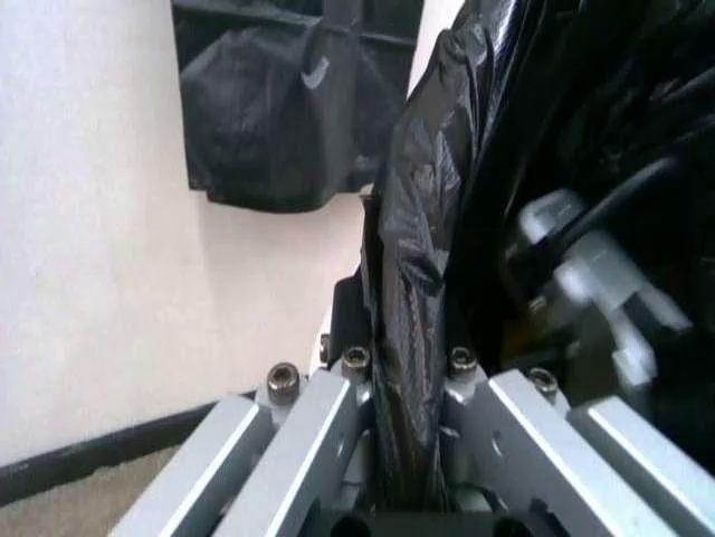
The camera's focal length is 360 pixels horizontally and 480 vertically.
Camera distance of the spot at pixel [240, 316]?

545 mm from the camera.

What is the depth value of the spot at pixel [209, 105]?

The camera is 334 mm from the spot at pixel [209, 105].

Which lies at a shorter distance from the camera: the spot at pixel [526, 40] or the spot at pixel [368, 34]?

Going with the spot at pixel [526, 40].

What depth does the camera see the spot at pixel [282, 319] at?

Estimated at 581 mm.

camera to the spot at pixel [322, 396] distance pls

82 mm or so.

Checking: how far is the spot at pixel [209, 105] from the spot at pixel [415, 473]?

Somewhere around 326 mm.

